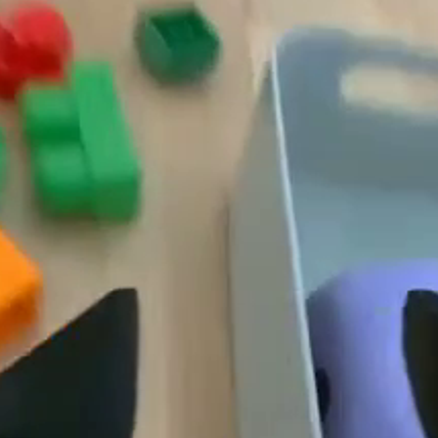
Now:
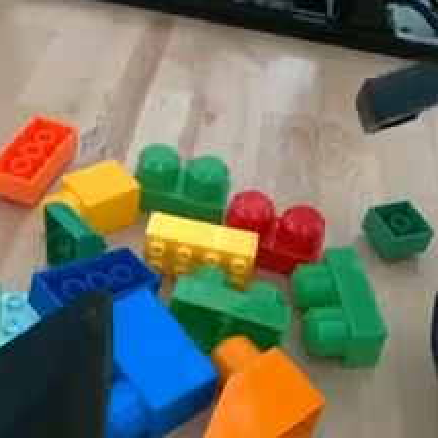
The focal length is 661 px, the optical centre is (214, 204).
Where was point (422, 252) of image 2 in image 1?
[211, 71]
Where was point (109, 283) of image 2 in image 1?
out of view
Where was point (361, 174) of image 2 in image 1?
out of view
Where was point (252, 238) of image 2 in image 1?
out of view
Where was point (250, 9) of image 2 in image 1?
out of view
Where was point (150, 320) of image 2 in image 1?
out of view
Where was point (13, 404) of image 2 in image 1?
on the gripper
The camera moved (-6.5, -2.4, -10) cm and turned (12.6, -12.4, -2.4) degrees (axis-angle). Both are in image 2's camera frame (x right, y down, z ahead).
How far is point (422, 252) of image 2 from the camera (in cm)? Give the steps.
In image 1: (211, 71)
Lens distortion: small
Without the rotation = (211, 71) rotated by (-12.6, 12.4, 2.4) degrees = (358, 220)
Disparity in x = 358 − 422 = -64 px
Pixels from centre = 358 − 214 = 144 px
Depth = (focal length × move right − pixels from centre × move ahead) ÷ disparity = (661 × (-6.5) − 144 × (-10)) ÷ (-64) = (-4296.5 − (-1440)) ÷ (-64) = -2856.5 ÷ (-64) = 44.6 cm
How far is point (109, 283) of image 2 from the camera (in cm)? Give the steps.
In image 1: out of view, so can't triangulate
Depth by eye ≈ 35.5 cm
